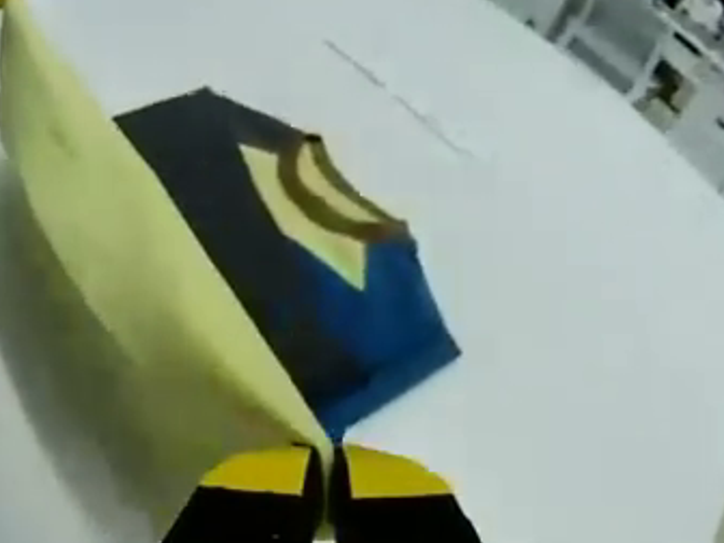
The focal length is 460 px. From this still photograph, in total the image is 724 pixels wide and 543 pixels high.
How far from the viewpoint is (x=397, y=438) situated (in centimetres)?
28.5

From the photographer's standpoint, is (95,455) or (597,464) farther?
(597,464)

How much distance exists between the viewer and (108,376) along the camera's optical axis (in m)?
0.243

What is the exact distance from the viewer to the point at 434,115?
52.1cm

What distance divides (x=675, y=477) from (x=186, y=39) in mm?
713

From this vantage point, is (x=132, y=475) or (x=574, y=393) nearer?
(x=132, y=475)

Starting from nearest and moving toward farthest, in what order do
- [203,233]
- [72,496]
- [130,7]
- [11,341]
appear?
[72,496], [11,341], [203,233], [130,7]

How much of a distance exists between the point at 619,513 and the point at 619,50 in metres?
2.192

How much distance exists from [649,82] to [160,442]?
237.4 centimetres

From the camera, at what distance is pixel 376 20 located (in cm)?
64.3

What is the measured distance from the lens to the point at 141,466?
0.222m

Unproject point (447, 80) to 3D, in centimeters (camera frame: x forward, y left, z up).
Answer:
(58.6, -12.2, 26.0)

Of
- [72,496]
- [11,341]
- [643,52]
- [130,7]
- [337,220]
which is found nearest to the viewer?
[72,496]

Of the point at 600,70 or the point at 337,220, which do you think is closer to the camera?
the point at 337,220

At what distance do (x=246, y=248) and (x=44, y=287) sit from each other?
0.490 ft

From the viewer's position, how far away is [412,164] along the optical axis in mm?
451

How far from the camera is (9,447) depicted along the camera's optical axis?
0.194 metres

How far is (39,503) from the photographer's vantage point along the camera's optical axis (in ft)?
0.607

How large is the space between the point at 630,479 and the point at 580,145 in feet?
1.563

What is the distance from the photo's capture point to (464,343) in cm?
34.4

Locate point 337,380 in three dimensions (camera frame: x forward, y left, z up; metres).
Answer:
(0.286, 0.015, -0.070)

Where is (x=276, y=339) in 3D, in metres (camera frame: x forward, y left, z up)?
(0.291, 0.054, -0.044)

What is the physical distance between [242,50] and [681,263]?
0.648m
